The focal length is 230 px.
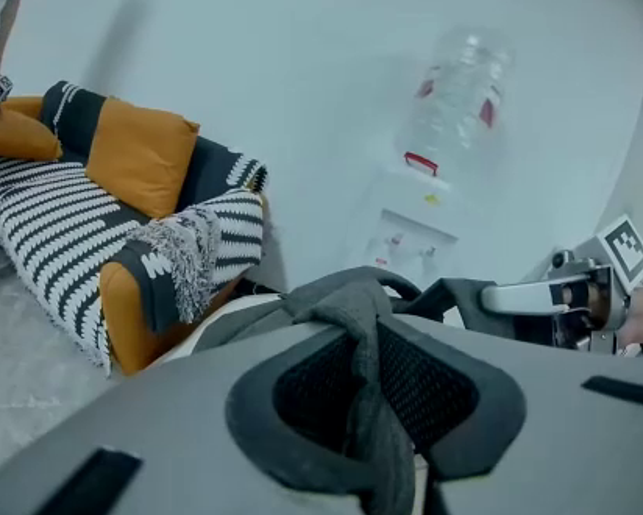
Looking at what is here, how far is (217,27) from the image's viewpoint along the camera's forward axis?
0.676 m

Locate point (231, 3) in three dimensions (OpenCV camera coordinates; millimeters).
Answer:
(-440, -994, 620)

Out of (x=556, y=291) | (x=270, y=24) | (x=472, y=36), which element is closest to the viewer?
(x=556, y=291)

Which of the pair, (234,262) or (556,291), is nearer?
(556,291)

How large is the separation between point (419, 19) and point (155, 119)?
3.453 ft

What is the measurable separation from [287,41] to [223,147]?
0.494m

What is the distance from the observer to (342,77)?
0.707 m

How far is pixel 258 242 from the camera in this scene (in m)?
0.847

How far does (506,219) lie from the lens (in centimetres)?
83.9

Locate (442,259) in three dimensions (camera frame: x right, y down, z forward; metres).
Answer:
(0.352, 0.017, 0.640)

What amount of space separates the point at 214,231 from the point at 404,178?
49.6 centimetres

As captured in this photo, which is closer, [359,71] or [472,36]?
[472,36]

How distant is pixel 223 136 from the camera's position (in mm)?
887

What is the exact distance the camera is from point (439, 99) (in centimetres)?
48.3

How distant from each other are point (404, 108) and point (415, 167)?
0.324 m

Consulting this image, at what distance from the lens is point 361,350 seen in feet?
0.339

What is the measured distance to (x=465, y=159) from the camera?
1.754ft

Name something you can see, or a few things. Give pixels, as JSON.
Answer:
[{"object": "clear bottle", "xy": [458, 103]}, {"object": "orange cushion", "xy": [141, 153]}]
